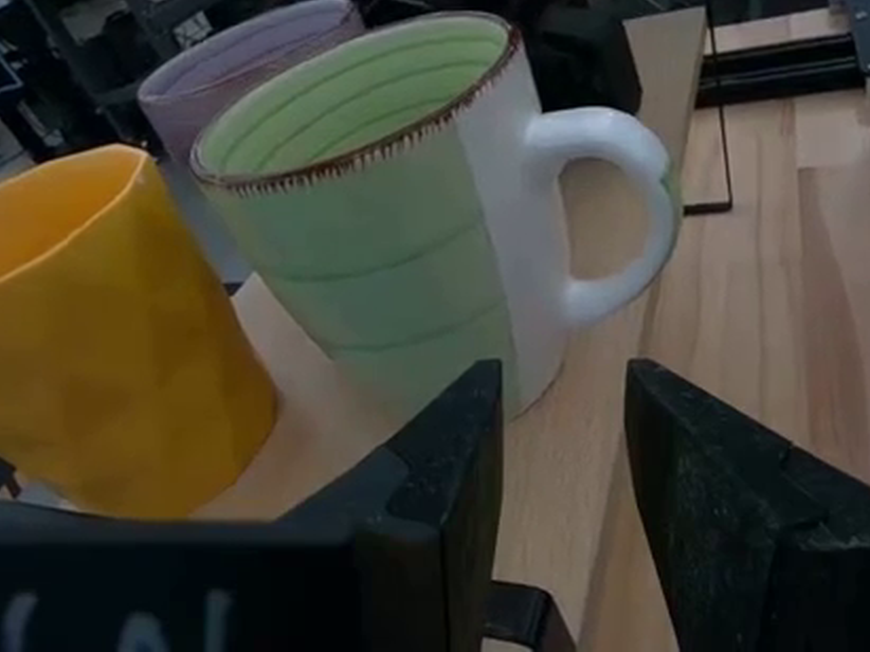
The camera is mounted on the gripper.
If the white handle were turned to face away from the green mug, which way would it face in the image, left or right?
right
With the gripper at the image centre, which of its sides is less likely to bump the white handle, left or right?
left
